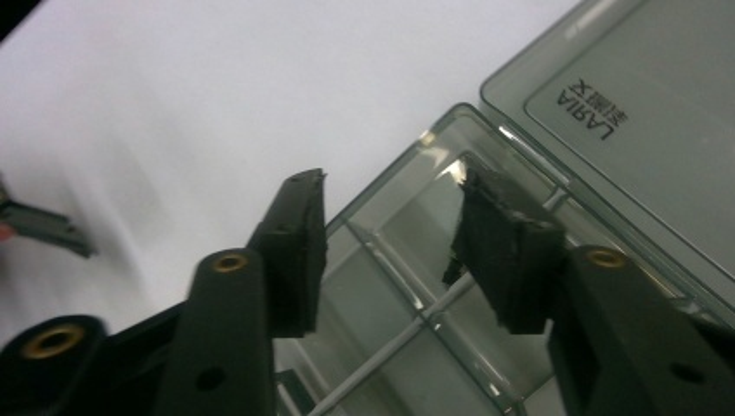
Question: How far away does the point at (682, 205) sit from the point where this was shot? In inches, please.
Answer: Somewhere near 5.5 in.

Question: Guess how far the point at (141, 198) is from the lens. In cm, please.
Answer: Close to 23.1 cm.

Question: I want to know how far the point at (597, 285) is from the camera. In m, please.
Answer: 0.065 m, roughly.

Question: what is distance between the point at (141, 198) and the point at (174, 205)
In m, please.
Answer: About 0.027 m, straight-line.

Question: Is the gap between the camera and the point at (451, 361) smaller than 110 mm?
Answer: No.

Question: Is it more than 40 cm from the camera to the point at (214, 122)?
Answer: No.

